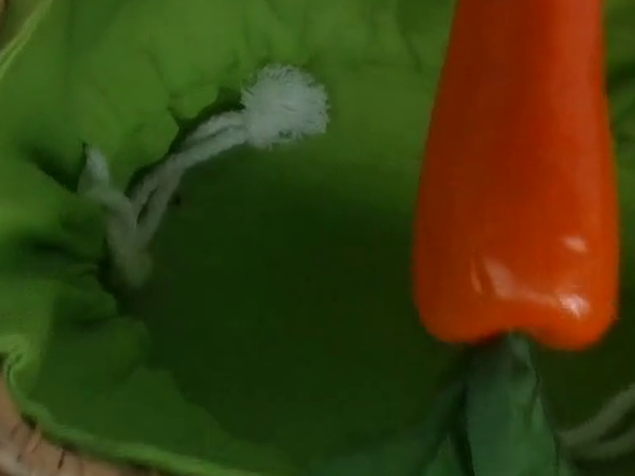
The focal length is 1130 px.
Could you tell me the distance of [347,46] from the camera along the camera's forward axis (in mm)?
340

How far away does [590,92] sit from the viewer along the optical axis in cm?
19.5

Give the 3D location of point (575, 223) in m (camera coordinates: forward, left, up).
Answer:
(0.181, -0.040, 0.002)

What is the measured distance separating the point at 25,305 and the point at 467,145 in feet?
0.365

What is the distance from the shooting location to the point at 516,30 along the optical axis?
194 millimetres

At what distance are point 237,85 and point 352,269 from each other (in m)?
0.066

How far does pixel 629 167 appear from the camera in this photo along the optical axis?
1.172ft

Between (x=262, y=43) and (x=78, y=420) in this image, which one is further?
(x=262, y=43)

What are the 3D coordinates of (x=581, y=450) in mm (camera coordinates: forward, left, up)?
(338, -78, -63)

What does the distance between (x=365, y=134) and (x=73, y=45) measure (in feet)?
0.338

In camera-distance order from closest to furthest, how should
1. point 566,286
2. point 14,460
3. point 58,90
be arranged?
1. point 566,286
2. point 14,460
3. point 58,90

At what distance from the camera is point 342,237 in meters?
0.352

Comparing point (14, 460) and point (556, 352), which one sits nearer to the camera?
point (14, 460)

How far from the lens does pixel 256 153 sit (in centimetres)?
35.3

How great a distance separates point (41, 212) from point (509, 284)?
14.1 cm

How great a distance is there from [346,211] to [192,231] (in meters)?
0.048

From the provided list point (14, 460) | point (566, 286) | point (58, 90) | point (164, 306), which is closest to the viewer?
point (566, 286)

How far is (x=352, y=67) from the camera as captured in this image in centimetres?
34.8

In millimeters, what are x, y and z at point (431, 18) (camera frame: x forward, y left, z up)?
(322, -31, 61)

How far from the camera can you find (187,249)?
34.3cm

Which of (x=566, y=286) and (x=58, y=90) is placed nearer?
(x=566, y=286)

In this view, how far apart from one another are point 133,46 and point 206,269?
7.2 cm

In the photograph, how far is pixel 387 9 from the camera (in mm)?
324
